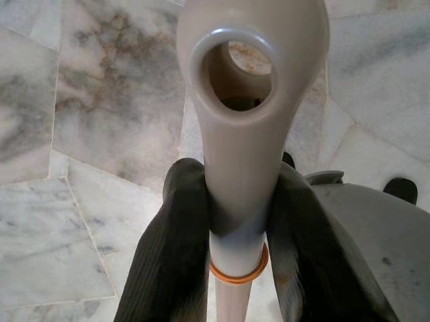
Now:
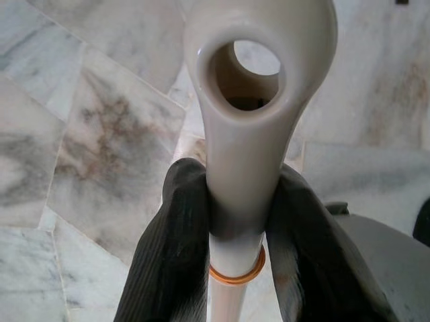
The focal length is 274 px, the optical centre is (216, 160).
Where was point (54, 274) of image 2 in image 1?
[77, 223]
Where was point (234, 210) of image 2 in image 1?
on the gripper
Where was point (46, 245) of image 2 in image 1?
[62, 194]
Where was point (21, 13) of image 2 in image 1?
out of view
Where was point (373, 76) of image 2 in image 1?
out of view
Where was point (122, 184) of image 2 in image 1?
[137, 106]
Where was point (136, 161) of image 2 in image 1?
[148, 77]
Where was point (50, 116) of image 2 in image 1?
[38, 47]
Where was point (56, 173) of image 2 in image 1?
[57, 110]
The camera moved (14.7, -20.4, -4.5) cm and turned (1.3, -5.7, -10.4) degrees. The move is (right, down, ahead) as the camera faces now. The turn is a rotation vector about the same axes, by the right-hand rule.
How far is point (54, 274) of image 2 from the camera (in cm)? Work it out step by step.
In image 1: (77, 223)
Lens distortion: small
Without the rotation = (77, 223) rotated by (-1.3, 5.7, 10.4) degrees = (100, 204)
Parallax in y = 204 - 274 = -70 px
Pixels from centre = 204 - 160 = 44 px
Depth = (focal length * move down - pixels from centre * move ahead) / parallax = (274 * (-20.4) - 44 * (-4.5)) / (-70) = (-5589.6 - (-198)) / (-70) = -5391.6 / (-70) = 77.0 cm
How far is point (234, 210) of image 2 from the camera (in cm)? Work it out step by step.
In image 1: it moves with the camera, so can't triangulate
Estimated depth: about 7.8 cm
